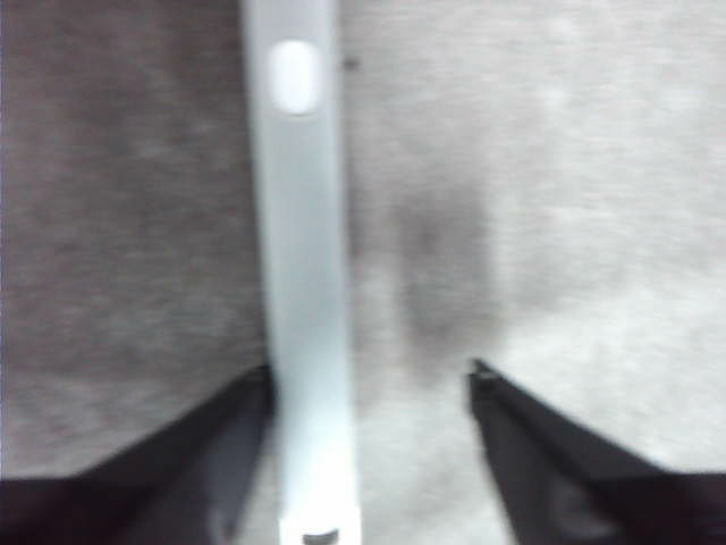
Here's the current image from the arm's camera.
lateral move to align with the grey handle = left: 17 millimeters
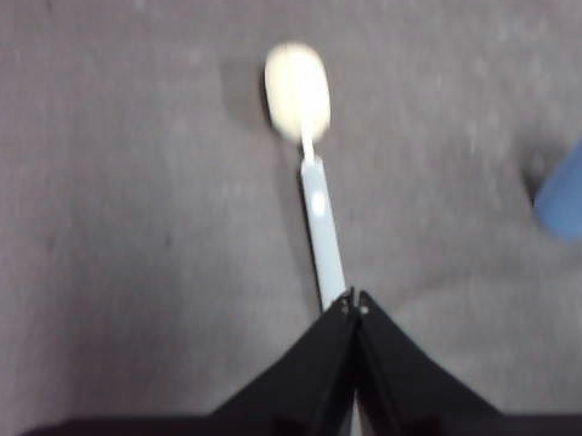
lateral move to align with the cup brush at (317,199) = left: 29 millimeters
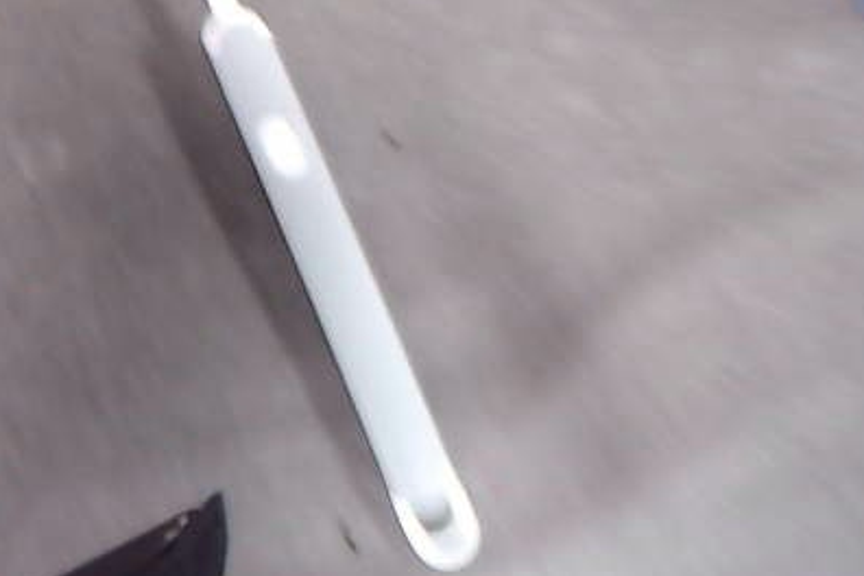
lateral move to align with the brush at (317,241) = left: 71 millimeters
